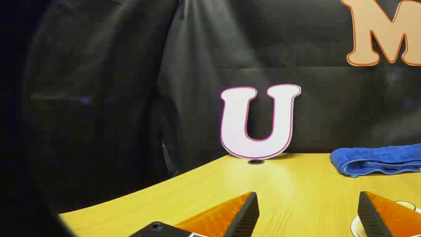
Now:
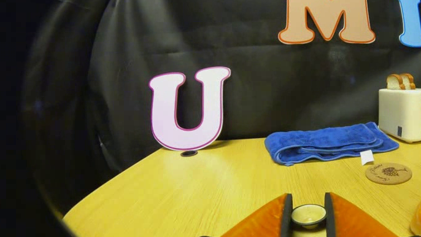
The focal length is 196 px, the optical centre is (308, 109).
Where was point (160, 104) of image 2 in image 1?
[231, 114]
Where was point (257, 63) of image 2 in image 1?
[326, 82]
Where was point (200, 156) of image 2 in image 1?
[267, 165]
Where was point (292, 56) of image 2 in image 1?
[359, 77]
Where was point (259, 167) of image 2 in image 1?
[326, 178]
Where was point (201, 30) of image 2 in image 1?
[272, 48]
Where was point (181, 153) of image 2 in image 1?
[249, 161]
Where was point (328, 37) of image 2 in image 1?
[392, 59]
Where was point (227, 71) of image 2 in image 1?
[297, 89]
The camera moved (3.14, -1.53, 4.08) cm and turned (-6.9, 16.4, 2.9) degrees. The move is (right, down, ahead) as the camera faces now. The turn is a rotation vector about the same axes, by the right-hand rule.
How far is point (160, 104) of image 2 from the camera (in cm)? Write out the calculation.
In image 1: (231, 114)
Lens distortion: too large to triangulate
Estimated depth ≈ 51.7 cm
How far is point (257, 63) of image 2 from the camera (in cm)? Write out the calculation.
In image 1: (326, 82)
Lens distortion: too large to triangulate
Estimated depth ≈ 60.0 cm
